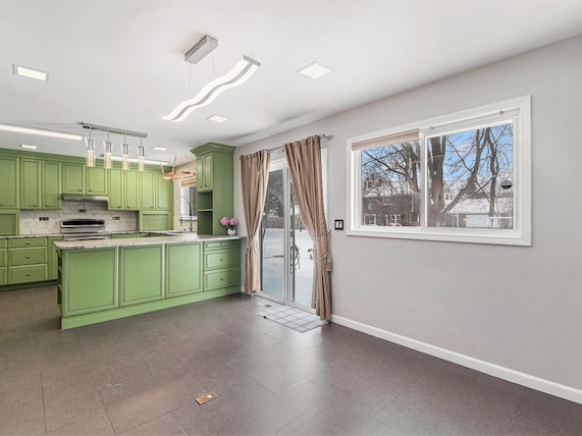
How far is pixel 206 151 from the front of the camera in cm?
528

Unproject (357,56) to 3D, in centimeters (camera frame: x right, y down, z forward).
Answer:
(52, -128, 244)

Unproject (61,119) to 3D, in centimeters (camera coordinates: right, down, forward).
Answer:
(-293, -126, 383)

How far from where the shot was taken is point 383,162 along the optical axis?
11.4ft

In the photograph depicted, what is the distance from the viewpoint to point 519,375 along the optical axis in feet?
7.96

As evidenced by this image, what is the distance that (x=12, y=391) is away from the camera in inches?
85.5

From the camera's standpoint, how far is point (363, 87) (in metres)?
3.01

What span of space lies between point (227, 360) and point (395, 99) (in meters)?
3.03

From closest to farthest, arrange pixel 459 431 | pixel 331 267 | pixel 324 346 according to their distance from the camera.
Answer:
pixel 459 431 < pixel 324 346 < pixel 331 267

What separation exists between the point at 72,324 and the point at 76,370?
1220 mm

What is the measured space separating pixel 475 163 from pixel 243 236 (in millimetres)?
3516

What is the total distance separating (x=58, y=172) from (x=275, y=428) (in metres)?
6.43

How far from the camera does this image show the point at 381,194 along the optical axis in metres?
3.50

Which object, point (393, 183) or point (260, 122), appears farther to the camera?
point (260, 122)

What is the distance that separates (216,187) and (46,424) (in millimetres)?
3820

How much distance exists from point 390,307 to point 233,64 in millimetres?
2769

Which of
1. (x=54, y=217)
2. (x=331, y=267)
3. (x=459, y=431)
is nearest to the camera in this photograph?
(x=459, y=431)

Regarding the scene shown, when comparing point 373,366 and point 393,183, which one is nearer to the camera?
point 373,366

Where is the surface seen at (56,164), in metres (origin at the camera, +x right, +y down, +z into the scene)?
(-4.62, -1.05, 5.89)

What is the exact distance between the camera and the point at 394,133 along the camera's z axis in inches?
127

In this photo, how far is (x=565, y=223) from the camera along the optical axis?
2.25 m

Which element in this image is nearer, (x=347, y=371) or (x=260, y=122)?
(x=347, y=371)

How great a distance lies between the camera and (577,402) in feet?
7.16
